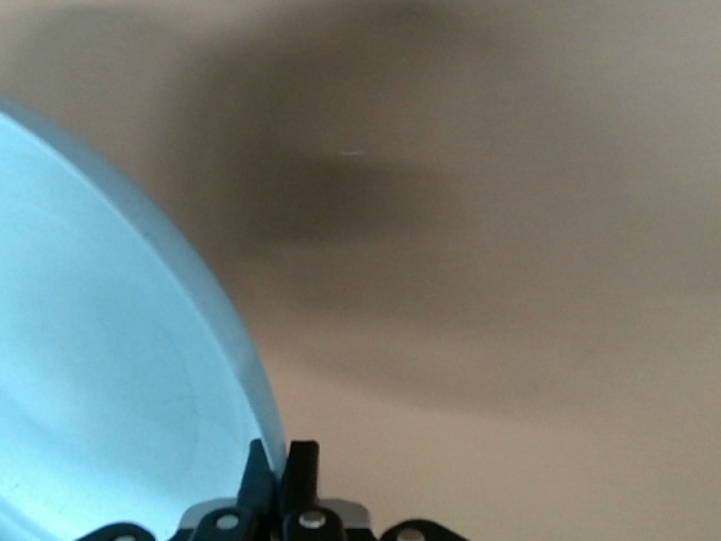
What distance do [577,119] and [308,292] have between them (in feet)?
0.492

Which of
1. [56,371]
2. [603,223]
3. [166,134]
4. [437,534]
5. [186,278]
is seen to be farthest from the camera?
[166,134]

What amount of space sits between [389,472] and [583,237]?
0.655 feet

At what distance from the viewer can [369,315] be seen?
0.982 feet

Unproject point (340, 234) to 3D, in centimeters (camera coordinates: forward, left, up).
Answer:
(27.4, 0.9, 1.7)

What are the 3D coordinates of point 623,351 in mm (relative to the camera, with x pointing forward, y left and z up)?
(271, -116, -35)

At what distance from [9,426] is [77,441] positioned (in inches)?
1.16

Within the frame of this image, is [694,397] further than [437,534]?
Yes

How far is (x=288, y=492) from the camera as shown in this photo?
5.20 inches

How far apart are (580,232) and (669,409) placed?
0.343ft

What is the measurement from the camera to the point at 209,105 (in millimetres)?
251

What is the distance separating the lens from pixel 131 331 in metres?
0.176

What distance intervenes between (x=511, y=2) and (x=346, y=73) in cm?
6.4

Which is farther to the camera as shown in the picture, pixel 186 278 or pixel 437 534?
pixel 186 278

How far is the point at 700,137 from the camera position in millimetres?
209

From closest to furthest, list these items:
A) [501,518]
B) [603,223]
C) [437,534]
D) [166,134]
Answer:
1. [437,534]
2. [603,223]
3. [166,134]
4. [501,518]

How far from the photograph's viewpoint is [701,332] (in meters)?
0.254

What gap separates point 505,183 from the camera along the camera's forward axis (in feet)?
0.780

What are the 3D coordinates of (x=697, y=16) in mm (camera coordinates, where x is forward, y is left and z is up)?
(187, -105, 79)

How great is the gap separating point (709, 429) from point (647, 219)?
118 mm

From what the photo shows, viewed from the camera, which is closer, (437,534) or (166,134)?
(437,534)

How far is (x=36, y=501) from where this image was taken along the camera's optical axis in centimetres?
22.2

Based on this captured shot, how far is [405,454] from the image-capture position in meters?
0.355
